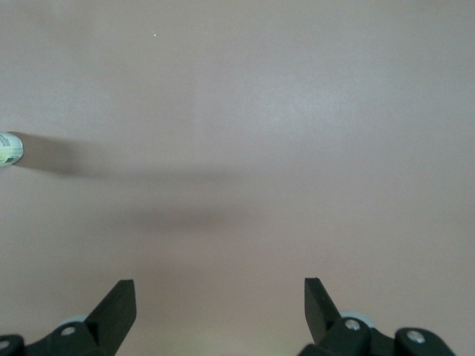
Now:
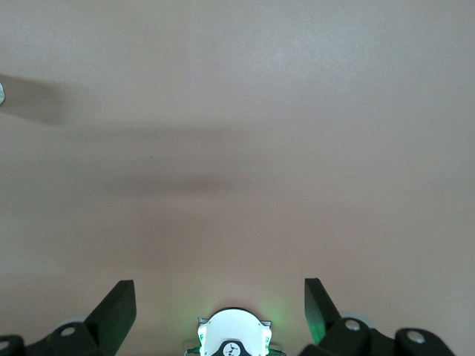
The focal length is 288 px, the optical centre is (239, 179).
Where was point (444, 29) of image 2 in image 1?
[418, 97]
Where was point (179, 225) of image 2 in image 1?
[180, 276]
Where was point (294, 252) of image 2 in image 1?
[293, 303]
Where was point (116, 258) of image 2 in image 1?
hidden
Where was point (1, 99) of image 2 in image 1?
[20, 155]
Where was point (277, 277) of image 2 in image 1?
[277, 330]
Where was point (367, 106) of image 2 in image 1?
[357, 162]
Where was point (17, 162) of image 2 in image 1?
[27, 212]
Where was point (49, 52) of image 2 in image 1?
[68, 114]
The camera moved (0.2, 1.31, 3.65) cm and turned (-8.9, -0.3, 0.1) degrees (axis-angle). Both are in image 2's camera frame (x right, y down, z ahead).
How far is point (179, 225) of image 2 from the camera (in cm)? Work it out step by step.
Same point in image 1: (180, 276)
Lens distortion: small
With the camera's turn undone = (180, 276) rotated by (8.9, 0.3, -0.1) degrees = (184, 228)
Disparity in x = 184 - 179 = 5 px, too small to triangulate
Depth: about 65.8 cm
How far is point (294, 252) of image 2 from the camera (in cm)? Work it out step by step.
Same point in image 1: (293, 303)
Lens distortion: small
With the camera's turn undone = (293, 303) rotated by (8.9, 0.3, -0.1) degrees = (292, 253)
Disparity in x = 292 - 294 = -2 px, too small to triangulate
Depth: about 66.9 cm
